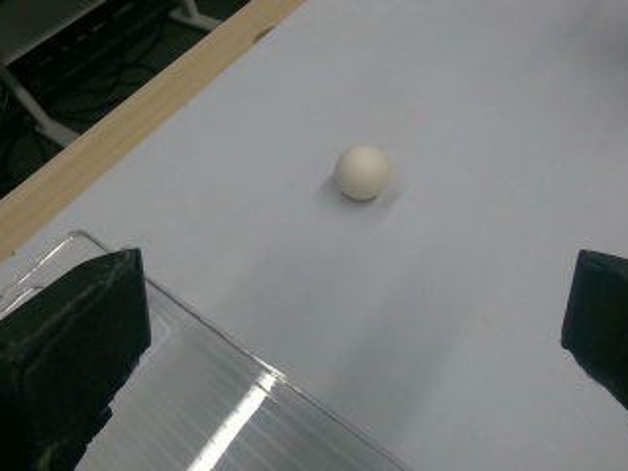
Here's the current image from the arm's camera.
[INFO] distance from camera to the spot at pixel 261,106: 15.9 in
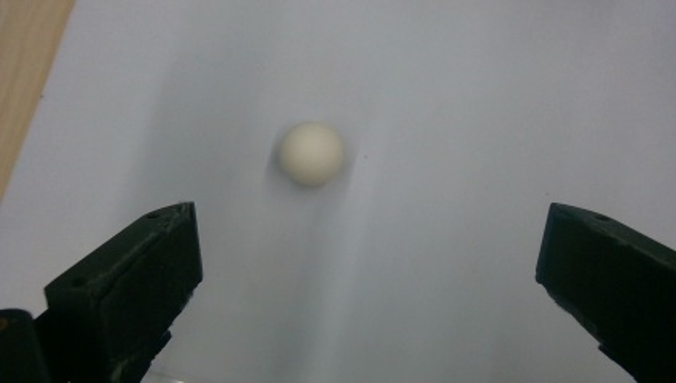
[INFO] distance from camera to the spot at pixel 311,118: 9.8 in
